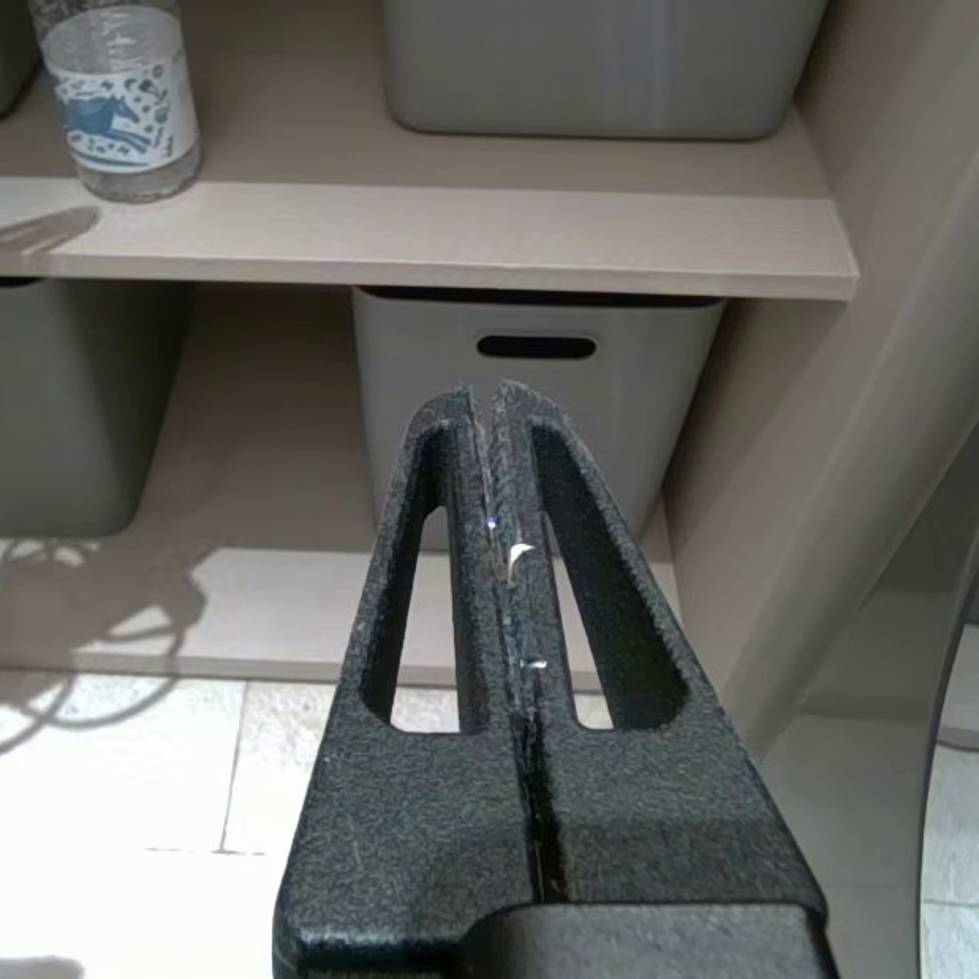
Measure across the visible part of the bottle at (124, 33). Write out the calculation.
True size ≈ 7.0 cm
Edge pixels: (40, 49), (181, 23)
Size in pixels = √((181 - 40)² + (49 - 23)²) = 143 px
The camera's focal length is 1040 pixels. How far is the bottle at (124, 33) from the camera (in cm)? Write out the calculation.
Distance from the camera = focal length × true size / size in pixels = 1040 × 7.0 / 143 = 50.9 cm
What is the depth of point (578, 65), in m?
0.564
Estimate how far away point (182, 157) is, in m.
0.559
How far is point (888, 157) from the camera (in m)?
0.503
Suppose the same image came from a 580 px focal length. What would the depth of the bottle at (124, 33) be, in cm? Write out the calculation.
Distance from the camera = focal length × true size / size in pixels = 580 × 7.0 / 143 = 28.4 cm
